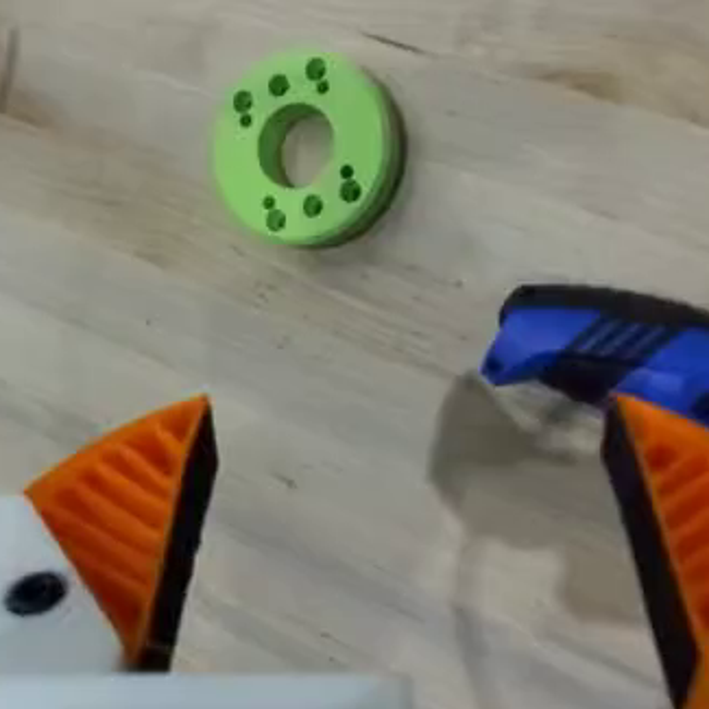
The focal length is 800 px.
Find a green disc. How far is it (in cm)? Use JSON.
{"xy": [306, 83], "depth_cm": 35.7}
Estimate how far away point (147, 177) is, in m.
0.409
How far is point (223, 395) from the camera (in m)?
0.399
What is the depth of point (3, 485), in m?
0.448
